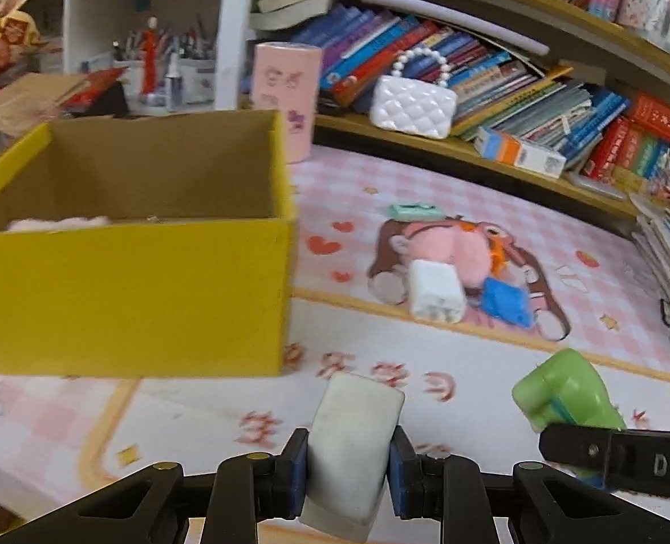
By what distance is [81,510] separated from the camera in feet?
0.212

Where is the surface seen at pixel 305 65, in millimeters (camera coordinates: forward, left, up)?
(492, 38, 261)

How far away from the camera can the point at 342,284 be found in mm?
367

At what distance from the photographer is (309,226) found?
43.7 centimetres

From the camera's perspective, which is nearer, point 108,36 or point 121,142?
point 121,142

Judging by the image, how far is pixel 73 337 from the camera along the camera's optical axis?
223 mm

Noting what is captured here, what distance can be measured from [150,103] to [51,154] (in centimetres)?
45.9

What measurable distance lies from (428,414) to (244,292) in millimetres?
144

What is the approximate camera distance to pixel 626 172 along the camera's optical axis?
2.213 feet

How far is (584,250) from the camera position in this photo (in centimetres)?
52.5

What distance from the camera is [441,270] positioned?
360 mm

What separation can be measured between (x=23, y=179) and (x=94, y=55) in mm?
657

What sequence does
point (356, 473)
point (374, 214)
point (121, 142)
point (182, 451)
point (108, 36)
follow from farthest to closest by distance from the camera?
1. point (108, 36)
2. point (374, 214)
3. point (121, 142)
4. point (182, 451)
5. point (356, 473)

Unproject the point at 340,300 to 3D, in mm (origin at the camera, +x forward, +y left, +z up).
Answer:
(348, -5, -23)

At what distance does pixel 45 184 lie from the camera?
33.4 centimetres

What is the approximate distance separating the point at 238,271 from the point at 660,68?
0.775m

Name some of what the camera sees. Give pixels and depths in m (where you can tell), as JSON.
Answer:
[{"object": "white charger", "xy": [436, 288], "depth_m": 0.339}, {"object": "pink cup", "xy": [285, 101]}, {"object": "white quilted purse", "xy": [410, 105], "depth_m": 0.606}, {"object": "white block", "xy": [354, 453], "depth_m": 0.123}, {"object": "blue toy", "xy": [507, 300], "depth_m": 0.355}, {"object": "teal clip", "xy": [412, 210], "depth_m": 0.476}]

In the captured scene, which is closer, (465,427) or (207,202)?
(465,427)
